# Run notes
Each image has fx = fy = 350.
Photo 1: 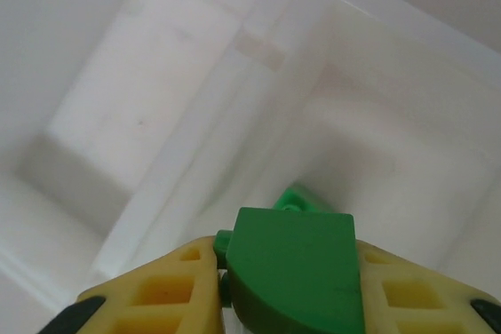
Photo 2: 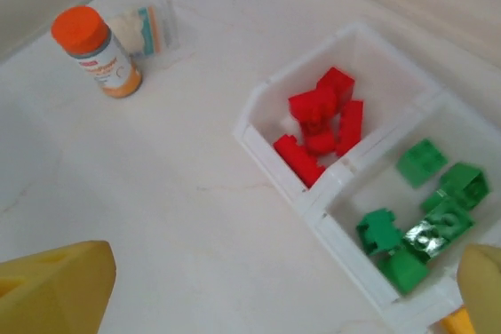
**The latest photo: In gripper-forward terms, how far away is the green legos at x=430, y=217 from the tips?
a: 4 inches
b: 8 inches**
b

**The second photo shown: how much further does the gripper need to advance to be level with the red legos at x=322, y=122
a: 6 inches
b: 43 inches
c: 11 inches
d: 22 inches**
c

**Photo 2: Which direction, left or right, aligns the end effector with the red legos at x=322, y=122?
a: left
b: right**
b

